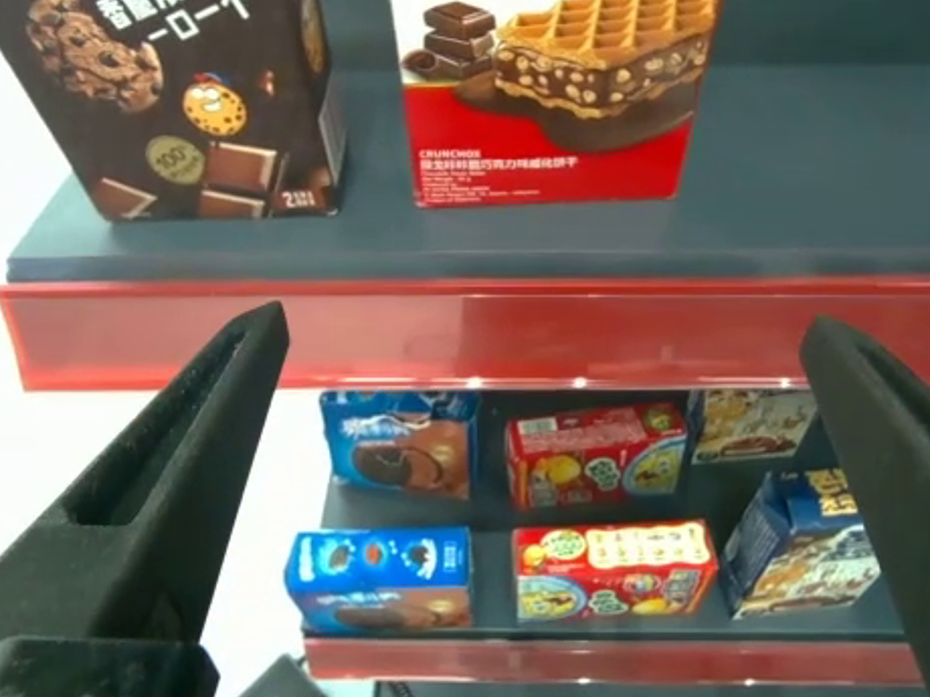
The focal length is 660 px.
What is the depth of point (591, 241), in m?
0.26
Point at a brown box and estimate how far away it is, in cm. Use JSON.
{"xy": [178, 85], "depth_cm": 25.0}
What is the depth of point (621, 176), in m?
0.27
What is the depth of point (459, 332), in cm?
25.6
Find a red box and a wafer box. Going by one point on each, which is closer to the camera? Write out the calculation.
Red box: at (637, 566), depth ≈ 50.6 cm
Wafer box: at (552, 81), depth ≈ 24.3 cm
Depths: 24.3 < 50.6
Closer: wafer box
